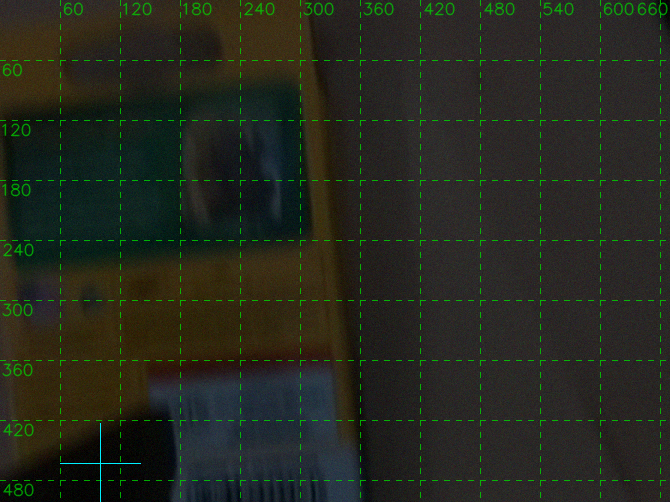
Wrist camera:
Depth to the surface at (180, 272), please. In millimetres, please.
around 157 millimeters
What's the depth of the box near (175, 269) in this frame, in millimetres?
around 157 millimeters
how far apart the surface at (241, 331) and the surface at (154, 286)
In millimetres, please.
around 20 millimeters
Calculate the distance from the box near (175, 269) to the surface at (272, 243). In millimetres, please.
around 20 millimeters
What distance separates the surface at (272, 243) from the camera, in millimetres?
around 155 millimeters
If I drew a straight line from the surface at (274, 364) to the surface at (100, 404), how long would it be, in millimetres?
around 37 millimeters
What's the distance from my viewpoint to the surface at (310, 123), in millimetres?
around 157 millimeters
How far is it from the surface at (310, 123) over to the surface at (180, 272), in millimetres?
around 40 millimeters
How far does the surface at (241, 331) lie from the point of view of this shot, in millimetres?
around 155 millimeters
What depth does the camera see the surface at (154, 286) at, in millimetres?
around 158 millimeters
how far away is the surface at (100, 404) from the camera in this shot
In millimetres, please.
around 157 millimeters
